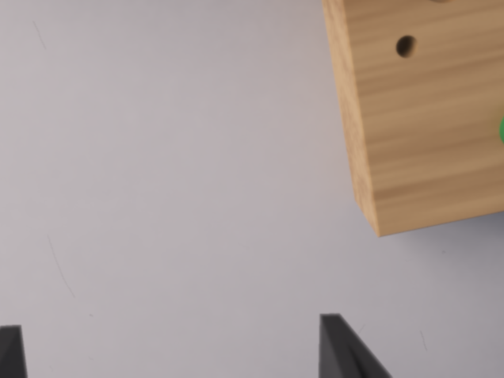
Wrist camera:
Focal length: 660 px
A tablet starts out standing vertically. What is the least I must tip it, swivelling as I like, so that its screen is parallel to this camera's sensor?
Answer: ~72°
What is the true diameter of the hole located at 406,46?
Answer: ~0.6 centimeters
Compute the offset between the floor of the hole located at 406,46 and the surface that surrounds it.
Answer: ~1.0 centimeters
